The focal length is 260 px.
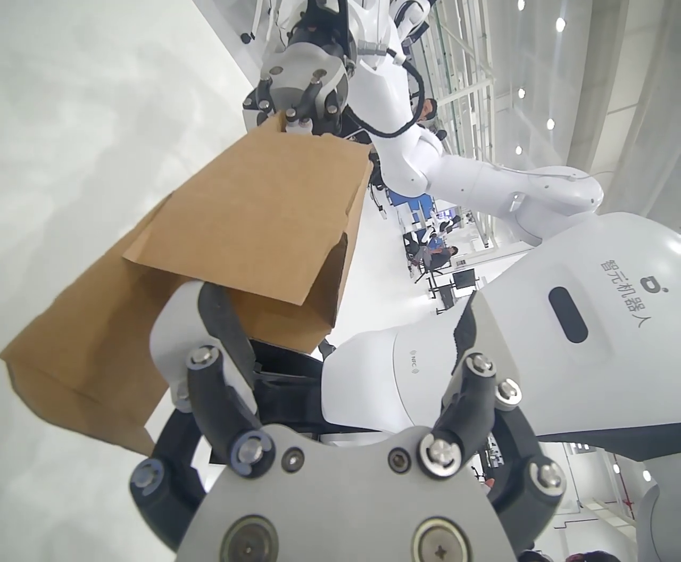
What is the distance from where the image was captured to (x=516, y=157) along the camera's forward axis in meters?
5.472

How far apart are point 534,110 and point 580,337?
258.74 inches

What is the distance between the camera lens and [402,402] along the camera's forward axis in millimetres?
413

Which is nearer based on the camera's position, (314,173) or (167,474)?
(167,474)

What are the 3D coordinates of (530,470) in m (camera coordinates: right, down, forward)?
(0.047, 0.048, 0.060)

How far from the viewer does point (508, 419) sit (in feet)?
0.241

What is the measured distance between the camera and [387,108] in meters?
0.316

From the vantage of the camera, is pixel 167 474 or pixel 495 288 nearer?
pixel 167 474

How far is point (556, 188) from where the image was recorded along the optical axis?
1.256 ft

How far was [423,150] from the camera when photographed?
43.4cm

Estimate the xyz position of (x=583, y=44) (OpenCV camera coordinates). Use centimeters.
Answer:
(358.9, -358.9, 328.0)

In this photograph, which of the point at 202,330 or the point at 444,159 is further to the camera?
the point at 444,159

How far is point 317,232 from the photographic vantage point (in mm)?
114

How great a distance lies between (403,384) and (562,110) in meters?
6.414

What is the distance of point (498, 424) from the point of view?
75 millimetres

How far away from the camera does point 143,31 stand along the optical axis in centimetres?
30.1

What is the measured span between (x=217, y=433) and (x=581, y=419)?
14.08 inches

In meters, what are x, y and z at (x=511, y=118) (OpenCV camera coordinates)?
(3.402, -3.368, 5.050)

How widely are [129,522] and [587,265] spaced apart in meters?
0.506

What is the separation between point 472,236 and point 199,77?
632.0cm

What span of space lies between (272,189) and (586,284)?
0.338 meters

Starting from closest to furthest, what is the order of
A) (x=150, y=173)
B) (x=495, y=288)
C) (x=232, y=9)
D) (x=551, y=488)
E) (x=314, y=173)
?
1. (x=551, y=488)
2. (x=314, y=173)
3. (x=150, y=173)
4. (x=495, y=288)
5. (x=232, y=9)

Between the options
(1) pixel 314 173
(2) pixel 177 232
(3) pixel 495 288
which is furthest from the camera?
(3) pixel 495 288
